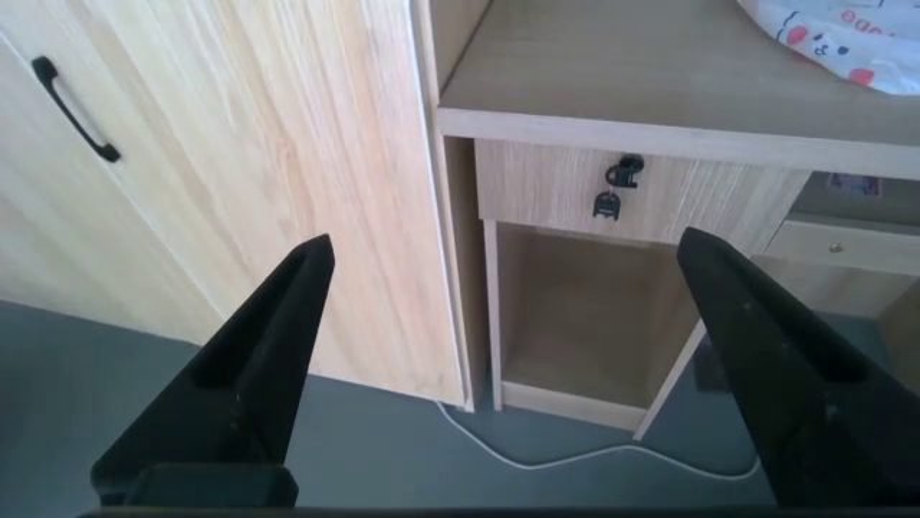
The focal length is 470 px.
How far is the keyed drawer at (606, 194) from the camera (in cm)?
43.8
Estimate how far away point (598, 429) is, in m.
0.925
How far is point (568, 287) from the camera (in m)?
0.968
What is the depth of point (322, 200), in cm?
53.6
